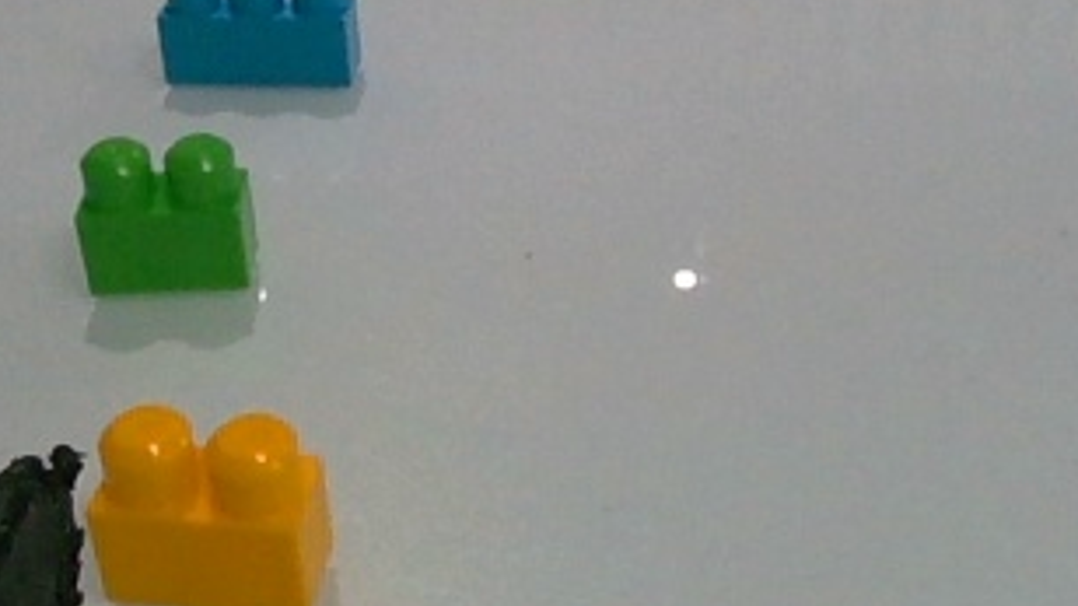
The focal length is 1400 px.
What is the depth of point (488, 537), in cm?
44.2
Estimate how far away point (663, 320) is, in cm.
53.8
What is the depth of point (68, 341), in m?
0.536
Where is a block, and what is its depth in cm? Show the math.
Location: (218, 530)
Edges: (92, 504), (330, 520)
Size in the image = sqrt((330 - 92)^2 + (520 - 504)^2) = 239 px
Real size ≈ 6.8 cm
Distance = focal length * real size / size in the image = 1400 * 6.8 / 239 = 39.8 cm
